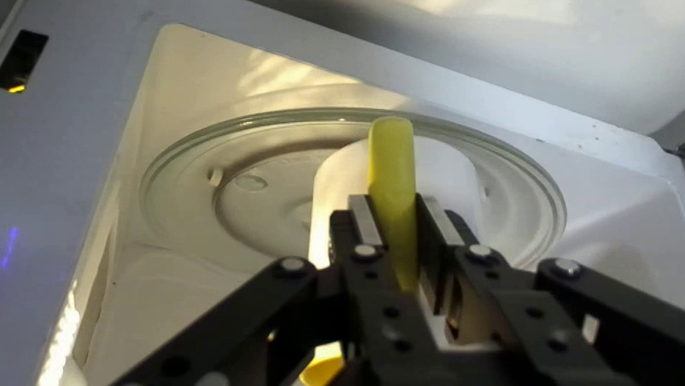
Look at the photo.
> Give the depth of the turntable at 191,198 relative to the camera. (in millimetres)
It's 316 millimetres away.
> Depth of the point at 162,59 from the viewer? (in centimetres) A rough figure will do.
Around 21 centimetres.
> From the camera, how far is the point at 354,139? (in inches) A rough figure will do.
About 10 inches from the camera.
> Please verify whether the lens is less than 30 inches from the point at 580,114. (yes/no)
Yes
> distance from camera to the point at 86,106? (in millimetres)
Looks like 168 millimetres.
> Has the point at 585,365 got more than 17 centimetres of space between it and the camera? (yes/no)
No
